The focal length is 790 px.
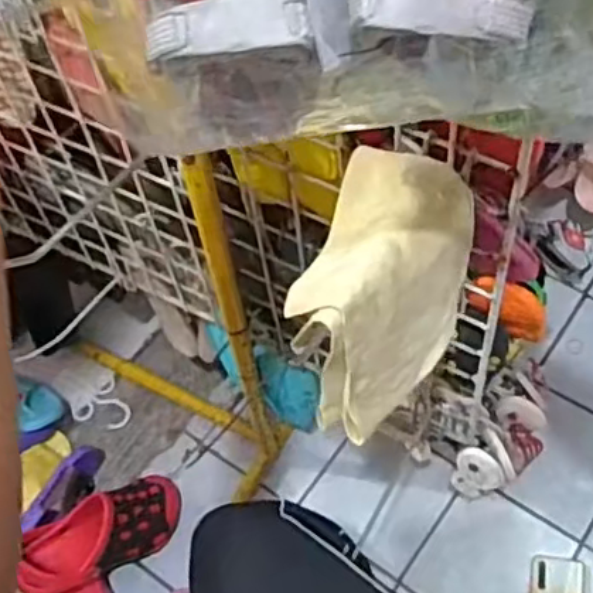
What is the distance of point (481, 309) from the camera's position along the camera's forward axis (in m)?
0.70

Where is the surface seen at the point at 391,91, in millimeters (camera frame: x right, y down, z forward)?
(43, -92, 353)

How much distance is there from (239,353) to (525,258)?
43.3 centimetres

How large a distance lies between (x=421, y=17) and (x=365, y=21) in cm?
2.1

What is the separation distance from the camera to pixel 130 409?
4.305 feet

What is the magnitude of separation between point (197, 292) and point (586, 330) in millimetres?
711

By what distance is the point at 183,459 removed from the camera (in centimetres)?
128.4

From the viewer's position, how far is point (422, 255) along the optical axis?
1.723ft

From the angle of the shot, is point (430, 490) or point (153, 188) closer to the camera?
point (153, 188)

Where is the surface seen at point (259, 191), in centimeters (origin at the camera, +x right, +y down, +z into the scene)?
(-3.2, -9.8, 75.5)

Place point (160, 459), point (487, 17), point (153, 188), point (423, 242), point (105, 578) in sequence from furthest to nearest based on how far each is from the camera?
point (160, 459) → point (105, 578) → point (153, 188) → point (423, 242) → point (487, 17)

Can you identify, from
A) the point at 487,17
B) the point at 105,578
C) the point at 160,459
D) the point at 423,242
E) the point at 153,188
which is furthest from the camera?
the point at 160,459

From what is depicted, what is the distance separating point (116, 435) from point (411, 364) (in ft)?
2.77

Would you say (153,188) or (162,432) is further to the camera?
(162,432)

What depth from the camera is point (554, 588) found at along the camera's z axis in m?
1.09

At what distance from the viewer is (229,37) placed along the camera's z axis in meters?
0.30

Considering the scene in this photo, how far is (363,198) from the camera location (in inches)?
22.23

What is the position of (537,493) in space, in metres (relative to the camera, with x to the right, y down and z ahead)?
(0.365, 0.298, 1.164)

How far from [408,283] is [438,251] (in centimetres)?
4.0

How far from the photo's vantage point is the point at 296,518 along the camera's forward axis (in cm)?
73.5

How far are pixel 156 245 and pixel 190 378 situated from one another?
390mm

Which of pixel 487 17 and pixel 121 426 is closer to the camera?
pixel 487 17

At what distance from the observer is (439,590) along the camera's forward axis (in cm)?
112.8
